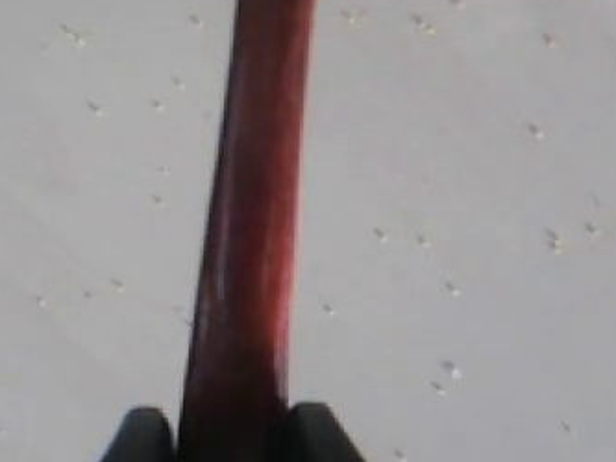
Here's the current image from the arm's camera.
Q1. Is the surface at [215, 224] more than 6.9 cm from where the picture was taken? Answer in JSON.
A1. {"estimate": true}

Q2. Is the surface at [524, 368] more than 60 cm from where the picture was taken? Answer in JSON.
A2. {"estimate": false}

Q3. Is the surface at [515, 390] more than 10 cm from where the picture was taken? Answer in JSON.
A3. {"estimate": true}

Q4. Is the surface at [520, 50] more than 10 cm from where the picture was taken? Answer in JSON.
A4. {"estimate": true}

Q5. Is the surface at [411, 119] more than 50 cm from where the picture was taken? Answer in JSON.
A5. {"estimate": false}

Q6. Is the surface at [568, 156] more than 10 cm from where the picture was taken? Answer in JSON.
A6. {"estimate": true}

